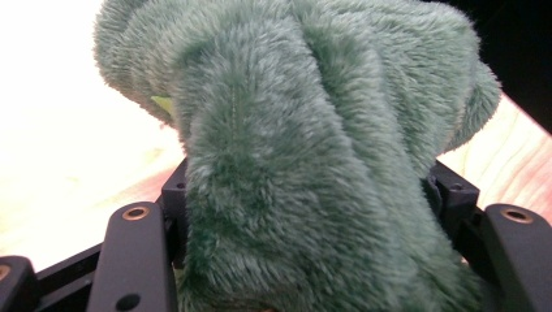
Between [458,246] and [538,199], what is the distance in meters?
0.23

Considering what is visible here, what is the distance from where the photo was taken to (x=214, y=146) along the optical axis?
0.222ft

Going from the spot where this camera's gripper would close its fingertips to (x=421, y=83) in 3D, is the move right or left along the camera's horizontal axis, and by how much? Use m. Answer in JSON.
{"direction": "right", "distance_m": 0.026}

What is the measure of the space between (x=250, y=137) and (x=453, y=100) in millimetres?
53

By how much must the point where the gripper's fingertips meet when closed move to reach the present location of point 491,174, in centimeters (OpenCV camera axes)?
(17.4, 0.9, 12.6)

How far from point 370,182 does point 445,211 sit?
0.115 feet

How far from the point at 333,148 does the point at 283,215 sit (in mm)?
18

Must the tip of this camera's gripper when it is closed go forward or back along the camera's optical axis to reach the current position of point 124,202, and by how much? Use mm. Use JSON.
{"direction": "forward", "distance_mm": 52}

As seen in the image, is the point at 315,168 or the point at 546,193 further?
the point at 546,193

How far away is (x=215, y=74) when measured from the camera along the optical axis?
0.07m

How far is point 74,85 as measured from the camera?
20.1cm

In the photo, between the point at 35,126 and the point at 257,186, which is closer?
the point at 257,186

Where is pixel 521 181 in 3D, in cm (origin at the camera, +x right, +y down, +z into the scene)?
(21.2, 2.2, 24.3)

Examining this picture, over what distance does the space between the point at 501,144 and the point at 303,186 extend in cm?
28.6

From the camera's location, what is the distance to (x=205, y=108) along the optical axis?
0.227ft

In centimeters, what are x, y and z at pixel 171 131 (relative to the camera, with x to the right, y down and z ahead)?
(-7.3, -1.7, 19.7)

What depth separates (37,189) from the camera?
16.0 cm

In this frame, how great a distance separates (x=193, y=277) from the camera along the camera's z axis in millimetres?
68

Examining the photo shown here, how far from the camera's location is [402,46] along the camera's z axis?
6.9 centimetres

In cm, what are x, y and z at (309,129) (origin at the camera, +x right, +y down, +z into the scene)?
(0.7, -0.6, 6.4)

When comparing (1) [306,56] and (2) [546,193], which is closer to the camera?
(1) [306,56]

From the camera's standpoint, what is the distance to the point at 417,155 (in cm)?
7.2

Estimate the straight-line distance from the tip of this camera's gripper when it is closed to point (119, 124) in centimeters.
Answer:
14.3

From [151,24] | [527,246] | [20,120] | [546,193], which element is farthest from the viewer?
[546,193]

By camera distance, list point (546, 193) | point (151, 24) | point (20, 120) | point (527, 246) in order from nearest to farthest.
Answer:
point (527, 246) < point (151, 24) < point (20, 120) < point (546, 193)

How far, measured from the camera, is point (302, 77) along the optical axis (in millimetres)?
66

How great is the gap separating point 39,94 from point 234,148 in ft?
0.66
